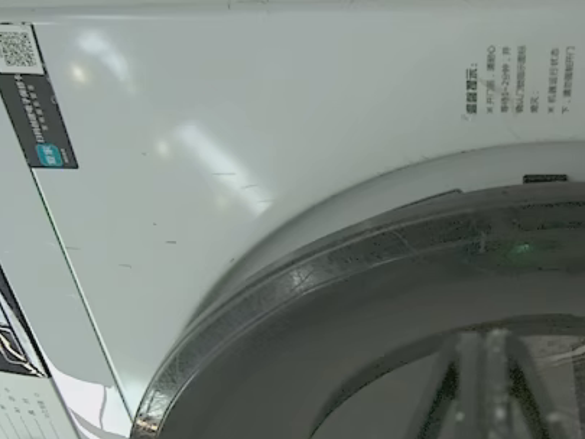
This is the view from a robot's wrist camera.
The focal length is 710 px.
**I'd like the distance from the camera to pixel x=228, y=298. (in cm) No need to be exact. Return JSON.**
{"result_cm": 35}

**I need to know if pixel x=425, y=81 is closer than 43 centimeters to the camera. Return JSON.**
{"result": true}

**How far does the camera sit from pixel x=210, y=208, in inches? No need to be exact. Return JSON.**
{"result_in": 14}

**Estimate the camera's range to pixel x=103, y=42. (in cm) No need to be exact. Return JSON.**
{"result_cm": 34}

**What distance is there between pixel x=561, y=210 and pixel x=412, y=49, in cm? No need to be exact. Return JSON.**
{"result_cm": 9}

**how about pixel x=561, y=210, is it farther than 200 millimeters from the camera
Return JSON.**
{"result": true}

